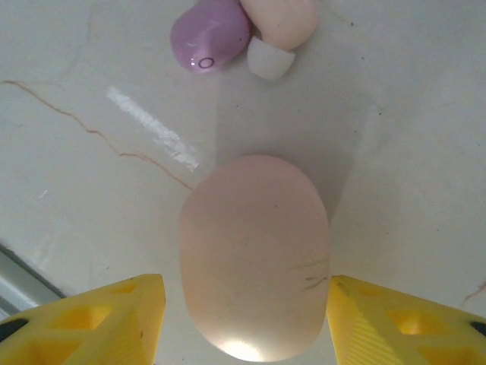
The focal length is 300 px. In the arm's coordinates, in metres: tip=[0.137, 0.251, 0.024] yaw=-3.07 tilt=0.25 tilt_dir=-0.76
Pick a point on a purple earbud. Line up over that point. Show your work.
Purple earbud: at (209, 34)
Spot straight below the gripper: (245, 289)
Error right in the image ≈ -0.010 m
Error up in the image ≈ 0.073 m
Image right, in the arm's axes = (cos(yaw), sin(yaw)) = (cos(-3.07), sin(-3.07)) = (-0.997, -0.072)
Image up, in the arm's axes = (-sin(yaw), cos(yaw)) = (0.072, -0.997)
Move = error right × image right + error up × image up = -0.010 × (-0.997, -0.072) + 0.073 × (0.072, -0.997) = (0.015, -0.072) m
New position = tip + move = (0.137, 0.251) + (0.015, -0.072) = (0.152, 0.179) m
Distance to move = √(0.015² + (-0.072)²) = 0.074 m
Lined up before moving (within 0.02 m)? 0.074 ≥ 0.02, so no
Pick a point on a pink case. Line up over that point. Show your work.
Pink case: at (254, 255)
Spot straight below the gripper: (245, 289)
Error right in the image ≈ 0.004 m
Error up in the image ≈ 0.020 m
Image right, in the arm's axes = (cos(yaw), sin(yaw)) = (cos(-3.07), sin(-3.07)) = (-0.997, -0.072)
Image up, in the arm's axes = (-sin(yaw), cos(yaw)) = (0.072, -0.997)
Move = error right × image right + error up × image up = 0.004 × (-0.997, -0.072) + 0.020 × (0.072, -0.997) = (-0.003, -0.020) m
New position = tip + move = (0.137, 0.251) + (-0.003, -0.020) = (0.134, 0.231) m
Distance to move = √((-0.003)² + (-0.020)²) = 0.02022 m
Lined up before moving (within 0.02 m)? 0.02022 ≥ 0.02, so no
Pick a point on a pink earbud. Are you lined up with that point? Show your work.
Pink earbud: at (277, 23)
Spot straight below the gripper: (245, 289)
Error right in the image ≈ 0.007 m
Error up in the image ≈ 0.075 m
Image right, in the arm's axes = (cos(yaw), sin(yaw)) = (cos(-3.07), sin(-3.07)) = (-0.997, -0.072)
Image up, in the arm's axes = (-sin(yaw), cos(yaw)) = (0.072, -0.997)
Move = error right × image right + error up × image up = 0.007 × (-0.997, -0.072) + 0.075 × (0.072, -0.997) = (-0.002, -0.075) m
New position = tip + move = (0.137, 0.251) + (-0.002, -0.075) = (0.135, 0.176) m
Distance to move = √((-0.002)² + (-0.075)²) = 0.075 m
Lined up (within 0.02 m)? 0.075 ≥ 0.02, so no
